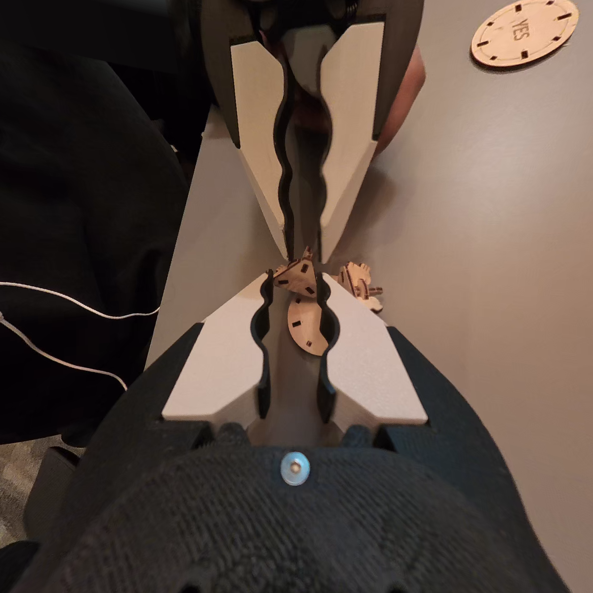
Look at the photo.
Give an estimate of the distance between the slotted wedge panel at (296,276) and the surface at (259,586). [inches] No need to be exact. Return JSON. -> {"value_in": 5}
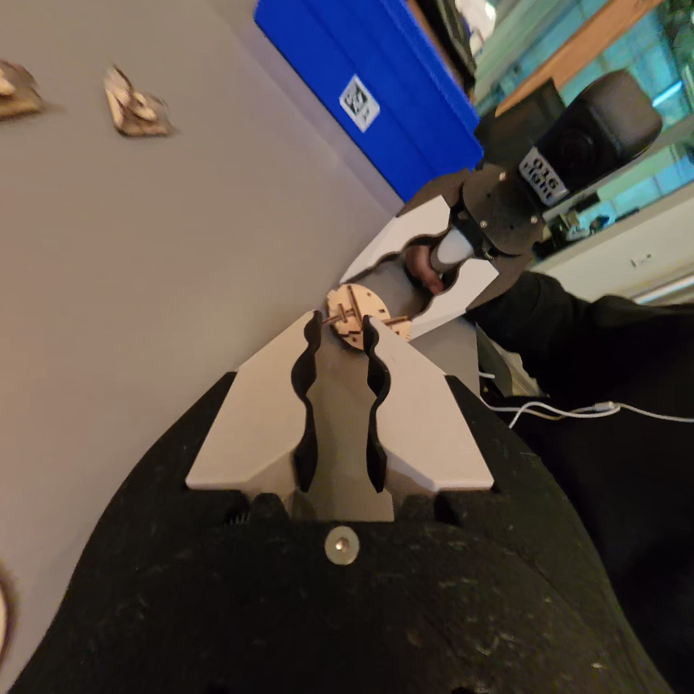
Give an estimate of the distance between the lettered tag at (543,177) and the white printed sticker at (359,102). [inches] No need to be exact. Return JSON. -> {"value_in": 9}
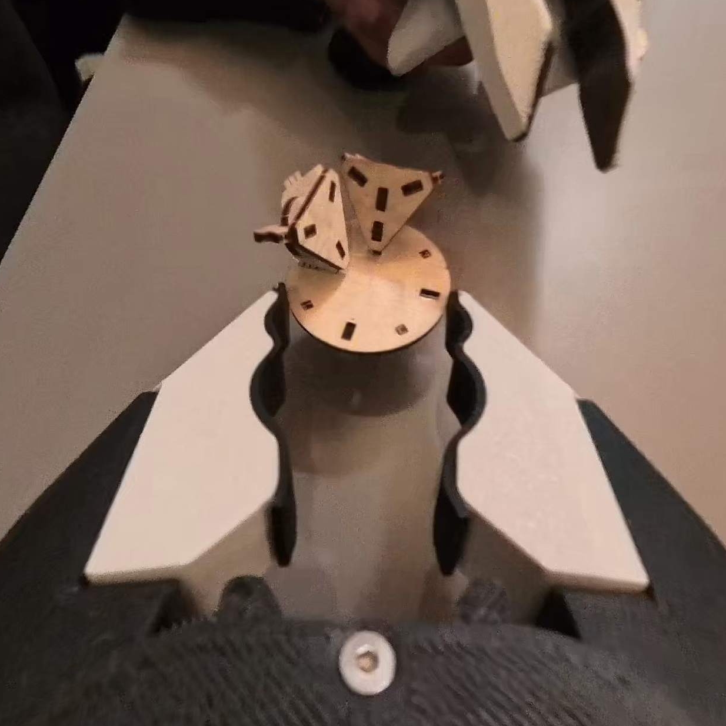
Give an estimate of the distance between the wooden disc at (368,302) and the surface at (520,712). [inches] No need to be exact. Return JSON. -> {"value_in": 4}
